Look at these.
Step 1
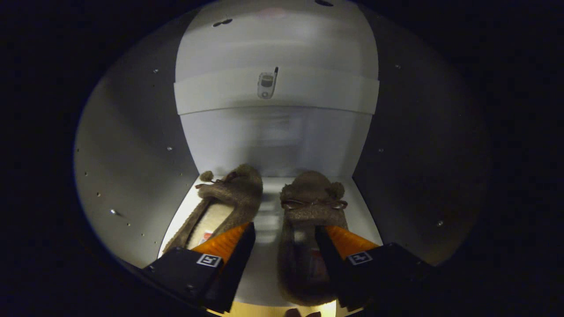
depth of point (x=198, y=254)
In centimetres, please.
6.5
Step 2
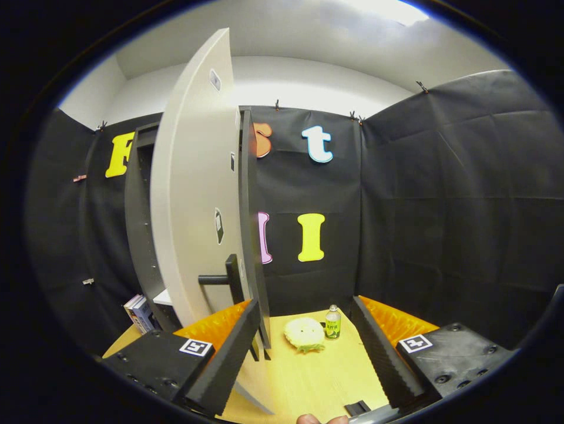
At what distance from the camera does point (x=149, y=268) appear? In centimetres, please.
49.6
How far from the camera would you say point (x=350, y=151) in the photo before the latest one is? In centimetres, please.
28.8
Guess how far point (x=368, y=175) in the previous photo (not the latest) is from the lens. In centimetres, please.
26.9
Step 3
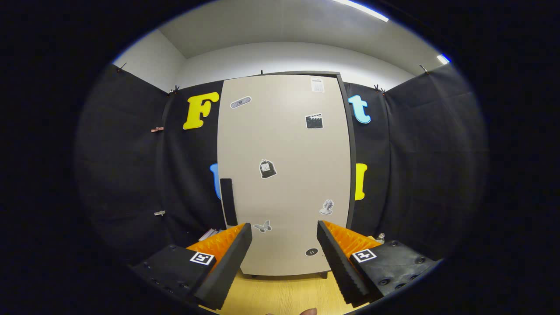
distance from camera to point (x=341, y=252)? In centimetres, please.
7.7
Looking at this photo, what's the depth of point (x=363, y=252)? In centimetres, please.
6.4
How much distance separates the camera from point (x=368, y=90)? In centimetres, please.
85.8
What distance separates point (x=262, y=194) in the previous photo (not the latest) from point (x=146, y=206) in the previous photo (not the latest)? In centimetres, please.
54.7
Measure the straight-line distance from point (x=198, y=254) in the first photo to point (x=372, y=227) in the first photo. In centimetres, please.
28.2
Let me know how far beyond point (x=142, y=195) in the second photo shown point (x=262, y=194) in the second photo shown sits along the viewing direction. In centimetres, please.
42.3
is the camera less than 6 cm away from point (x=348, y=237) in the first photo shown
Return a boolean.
False
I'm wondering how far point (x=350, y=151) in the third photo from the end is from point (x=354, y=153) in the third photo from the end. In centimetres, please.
1.0
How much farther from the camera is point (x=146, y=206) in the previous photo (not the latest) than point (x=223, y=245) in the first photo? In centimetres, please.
44.8
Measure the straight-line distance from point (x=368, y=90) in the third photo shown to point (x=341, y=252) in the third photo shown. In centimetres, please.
125.1
